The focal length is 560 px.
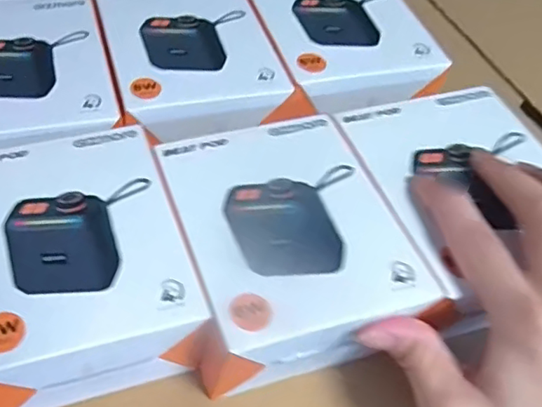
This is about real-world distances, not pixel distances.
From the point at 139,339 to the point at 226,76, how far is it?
0.163 metres

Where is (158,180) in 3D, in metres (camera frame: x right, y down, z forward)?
(-0.054, -0.011, 0.263)

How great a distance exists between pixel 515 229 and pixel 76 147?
0.206 metres

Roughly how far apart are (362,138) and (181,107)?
9.5 centimetres

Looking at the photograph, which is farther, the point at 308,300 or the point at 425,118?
the point at 425,118

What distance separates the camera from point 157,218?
0.251 m

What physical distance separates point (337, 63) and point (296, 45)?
0.026 meters

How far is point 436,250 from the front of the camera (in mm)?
269

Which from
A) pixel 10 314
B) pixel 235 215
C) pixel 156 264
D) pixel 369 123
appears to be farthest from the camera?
pixel 369 123

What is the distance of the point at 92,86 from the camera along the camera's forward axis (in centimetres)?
29.2

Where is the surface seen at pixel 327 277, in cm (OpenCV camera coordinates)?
(2.3, 3.2, 25.0)

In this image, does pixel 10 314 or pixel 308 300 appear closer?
pixel 10 314

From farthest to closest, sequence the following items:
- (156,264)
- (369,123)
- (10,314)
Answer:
(369,123) > (156,264) > (10,314)

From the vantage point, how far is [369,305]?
0.249 metres

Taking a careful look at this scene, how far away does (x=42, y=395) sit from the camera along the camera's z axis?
22.9 cm

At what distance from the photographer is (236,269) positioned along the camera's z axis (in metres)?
0.244

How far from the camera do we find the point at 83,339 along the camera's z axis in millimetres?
209

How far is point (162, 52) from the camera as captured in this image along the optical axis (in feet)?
1.045

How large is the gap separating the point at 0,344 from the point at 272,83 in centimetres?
20.0

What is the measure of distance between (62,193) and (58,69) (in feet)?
0.288

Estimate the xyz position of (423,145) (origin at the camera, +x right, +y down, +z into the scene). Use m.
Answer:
(0.075, -0.030, 0.307)

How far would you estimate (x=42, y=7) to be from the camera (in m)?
0.323

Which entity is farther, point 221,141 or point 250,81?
point 250,81
